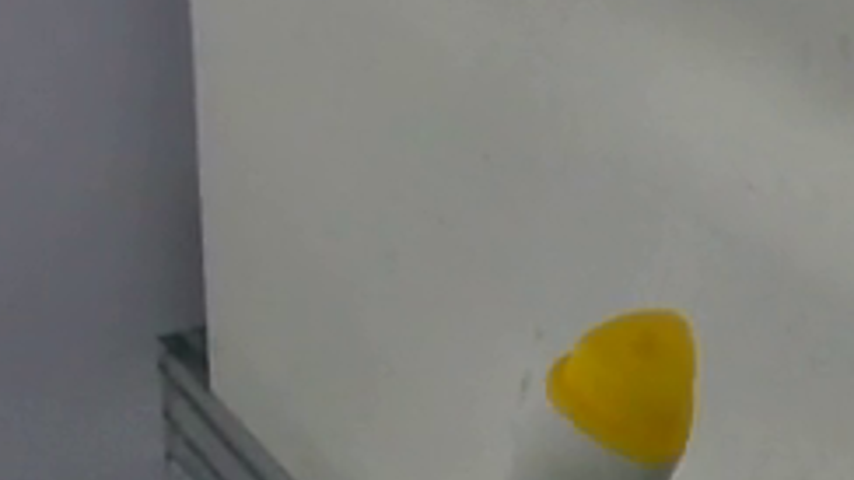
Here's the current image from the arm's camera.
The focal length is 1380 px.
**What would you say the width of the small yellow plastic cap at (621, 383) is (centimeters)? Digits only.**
1.2

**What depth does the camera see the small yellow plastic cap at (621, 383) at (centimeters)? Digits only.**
11.5

